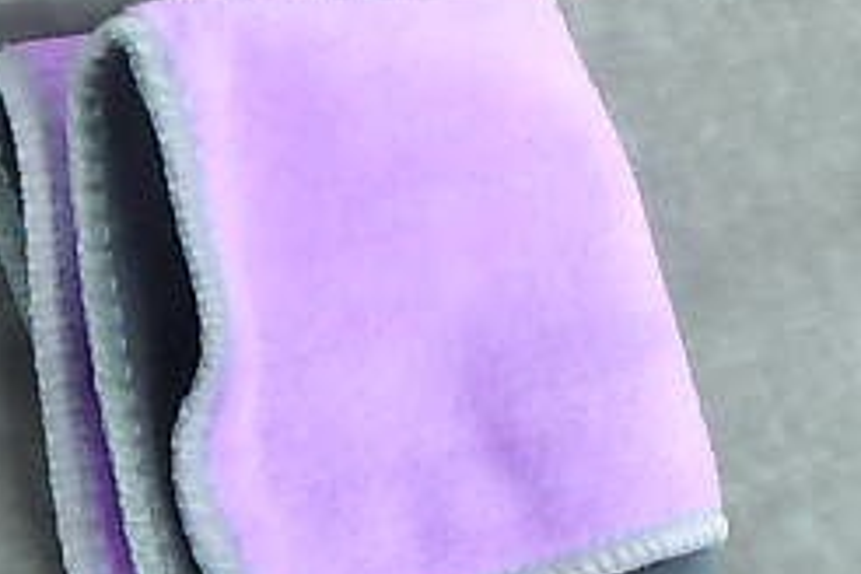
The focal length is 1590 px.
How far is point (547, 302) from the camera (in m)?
0.273
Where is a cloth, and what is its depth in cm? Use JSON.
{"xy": [323, 246], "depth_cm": 25.0}
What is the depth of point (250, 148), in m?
0.243
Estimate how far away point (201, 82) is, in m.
0.238
